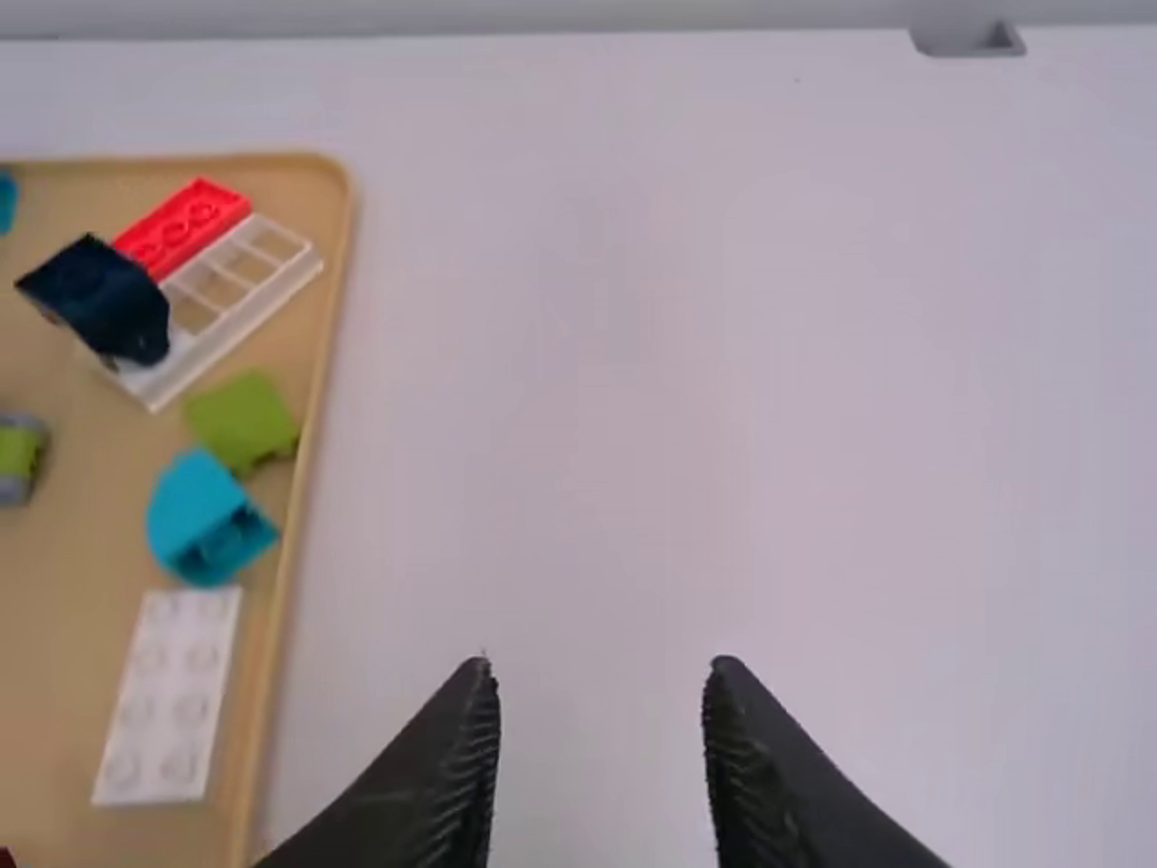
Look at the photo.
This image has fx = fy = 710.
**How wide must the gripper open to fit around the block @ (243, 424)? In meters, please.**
About 0.030 m across.

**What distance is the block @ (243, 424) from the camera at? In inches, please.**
I'd say 9.9 in.

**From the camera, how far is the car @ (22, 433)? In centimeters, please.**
It's about 25.3 cm away.

